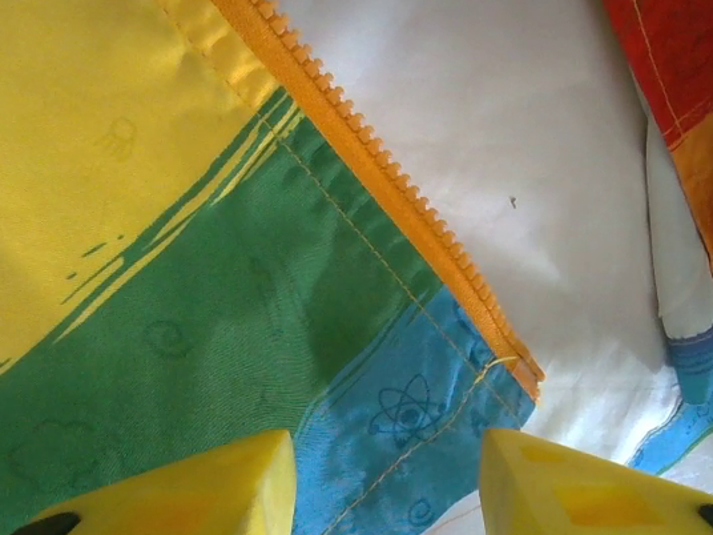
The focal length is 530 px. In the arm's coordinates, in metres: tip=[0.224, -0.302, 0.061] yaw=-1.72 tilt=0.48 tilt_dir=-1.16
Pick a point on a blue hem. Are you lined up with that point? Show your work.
Blue hem: pixel (411, 409)
Going straight down, the gripper lands at: (336, 392)
Gap right in the picture ≈ 0.017 m
Gap up in the picture ≈ -0.007 m
Picture right, in the arm's axes = (cos(yaw), sin(yaw)) = (cos(-1.72), sin(-1.72)) = (-0.149, -0.989)
Picture up, in the arm's axes = (-sin(yaw), cos(yaw)) = (0.989, -0.149)
Move = gap right · picture right + gap up · picture up = 0.017 · (-0.149, -0.989) + (-0.007) · (0.989, -0.149) = (-0.009, -0.016) m
New position = tip + move = (0.224, -0.302) + (-0.009, -0.016) = (0.215, -0.318) m
Length of the move = √((-0.009)² + (-0.016)²) = 0.018 m
Lined up (within 0.02 m)? 0.018 < 0.02, so yes
